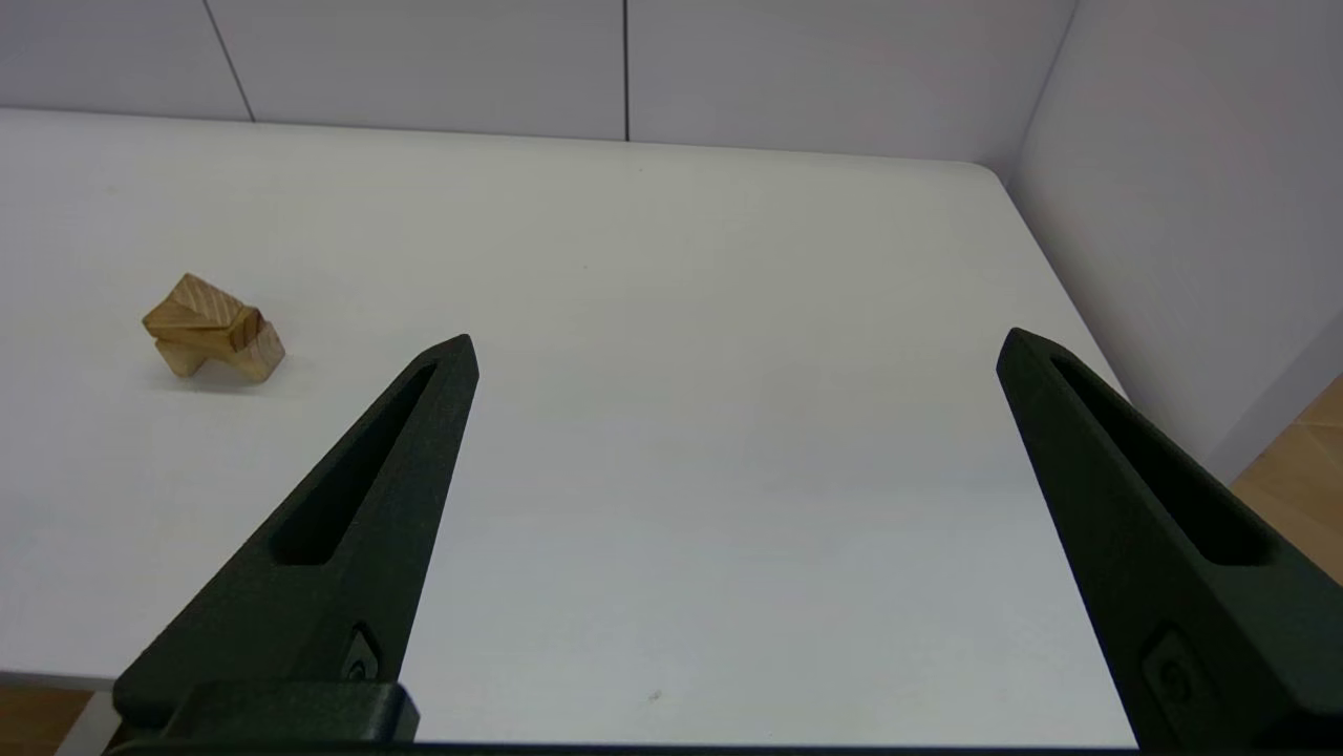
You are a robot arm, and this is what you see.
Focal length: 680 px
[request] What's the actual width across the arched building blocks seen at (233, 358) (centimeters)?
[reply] Roughly 7.7 cm.
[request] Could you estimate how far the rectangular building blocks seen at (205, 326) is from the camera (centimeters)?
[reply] Approximately 40.6 cm.
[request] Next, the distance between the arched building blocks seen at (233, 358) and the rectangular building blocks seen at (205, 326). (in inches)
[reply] approx 1.0 in
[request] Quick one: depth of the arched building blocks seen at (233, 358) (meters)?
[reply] Estimated at 0.415 m.
